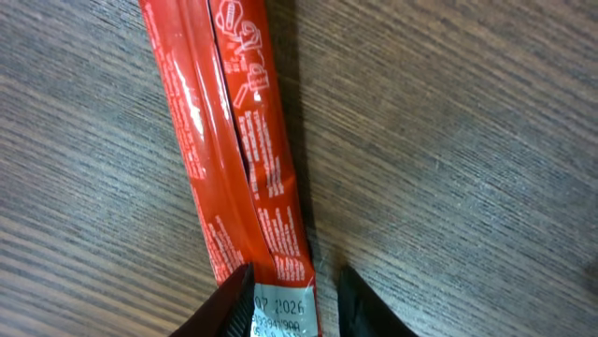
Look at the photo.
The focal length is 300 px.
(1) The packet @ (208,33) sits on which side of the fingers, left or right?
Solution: left
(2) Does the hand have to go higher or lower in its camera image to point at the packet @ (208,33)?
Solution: up
